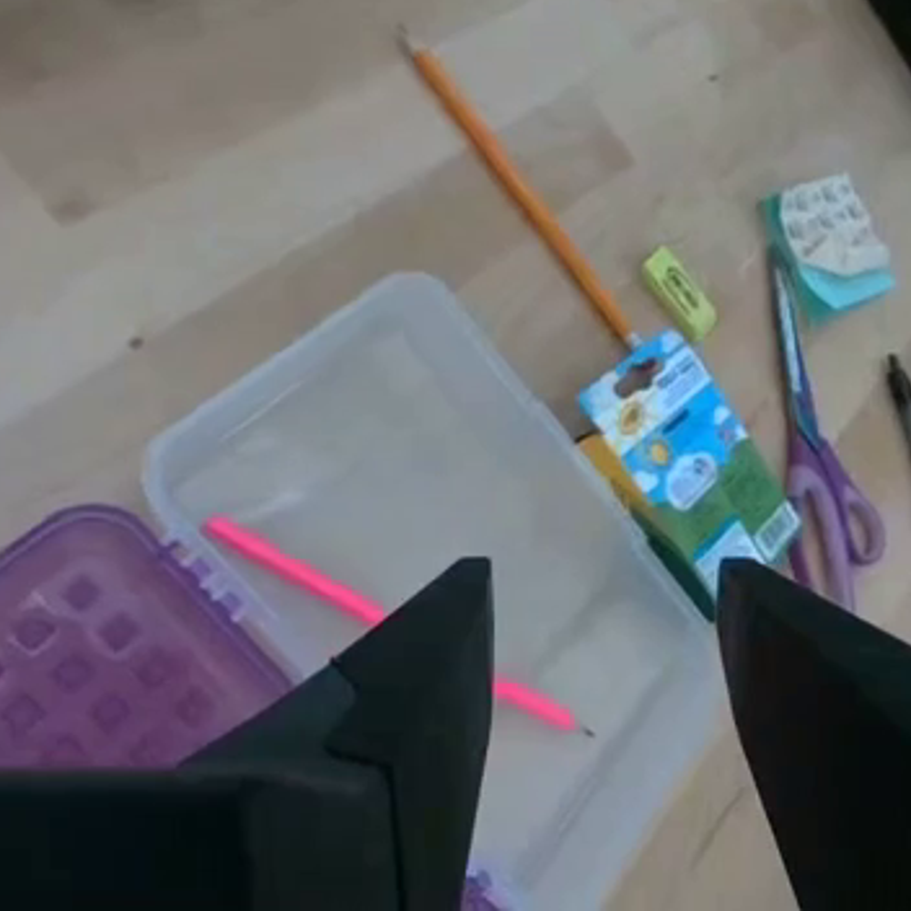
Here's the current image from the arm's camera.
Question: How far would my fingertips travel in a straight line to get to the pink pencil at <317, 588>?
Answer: 0.209 metres.

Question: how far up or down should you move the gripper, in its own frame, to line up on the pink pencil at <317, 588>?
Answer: 0.091 metres down.

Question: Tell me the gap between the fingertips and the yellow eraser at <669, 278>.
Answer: 0.329 metres.

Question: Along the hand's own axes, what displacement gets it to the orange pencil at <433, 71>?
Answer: 0.056 metres to the left / 0.088 metres up / 0.312 metres forward.

